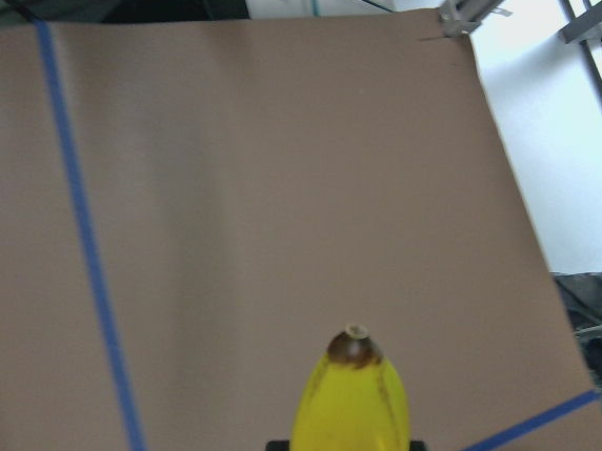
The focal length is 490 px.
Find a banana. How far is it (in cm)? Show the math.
Location: (353, 407)
Edges: (304, 391), (403, 391)
Span in pixels = 403 − 304 = 99 px
Actual span ≈ 2.7 cm
Distance from the camera = focal length × actual span ÷ span in pixels = 490 × 2.7 ÷ 99 = 13.4 cm
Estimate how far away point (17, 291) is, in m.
0.325
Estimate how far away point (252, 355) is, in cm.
37.3
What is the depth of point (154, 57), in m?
0.391
